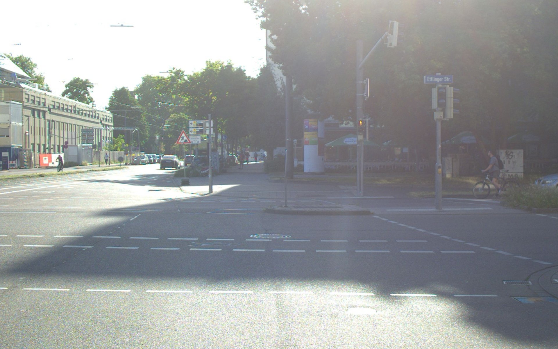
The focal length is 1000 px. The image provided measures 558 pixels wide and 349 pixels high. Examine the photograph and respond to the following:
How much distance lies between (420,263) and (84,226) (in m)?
8.37

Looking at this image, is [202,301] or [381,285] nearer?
[202,301]

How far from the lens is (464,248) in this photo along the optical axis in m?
17.4

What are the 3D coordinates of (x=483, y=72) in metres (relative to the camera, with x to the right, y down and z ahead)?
(8.86, -4.21, 42.75)

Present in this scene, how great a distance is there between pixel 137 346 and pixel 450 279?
5.96 metres

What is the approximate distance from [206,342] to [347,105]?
38518 mm

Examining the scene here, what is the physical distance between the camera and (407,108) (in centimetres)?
4692

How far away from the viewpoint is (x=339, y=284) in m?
12.3

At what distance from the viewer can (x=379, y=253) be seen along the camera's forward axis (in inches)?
642

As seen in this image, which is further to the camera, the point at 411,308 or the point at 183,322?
the point at 411,308

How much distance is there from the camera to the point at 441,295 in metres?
11.6

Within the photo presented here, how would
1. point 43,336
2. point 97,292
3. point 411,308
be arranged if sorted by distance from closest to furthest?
point 43,336
point 411,308
point 97,292

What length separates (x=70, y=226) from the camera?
20.4 m

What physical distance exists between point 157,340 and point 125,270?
5.11 metres

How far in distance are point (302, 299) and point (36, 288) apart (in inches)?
123

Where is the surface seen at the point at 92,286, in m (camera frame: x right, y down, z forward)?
(-2.17, 1.35, 11.72)

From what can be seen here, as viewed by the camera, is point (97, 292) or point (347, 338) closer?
point (347, 338)

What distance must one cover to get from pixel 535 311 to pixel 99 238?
9.67 metres

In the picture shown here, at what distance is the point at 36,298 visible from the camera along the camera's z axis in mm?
10720

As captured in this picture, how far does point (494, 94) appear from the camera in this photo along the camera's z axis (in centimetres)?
4450

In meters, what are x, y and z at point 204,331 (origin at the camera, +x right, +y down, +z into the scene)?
(-0.66, 1.45, 9.02)

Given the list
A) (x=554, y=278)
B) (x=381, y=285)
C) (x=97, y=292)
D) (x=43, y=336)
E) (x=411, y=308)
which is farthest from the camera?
(x=554, y=278)

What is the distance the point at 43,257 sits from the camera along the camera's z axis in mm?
14938
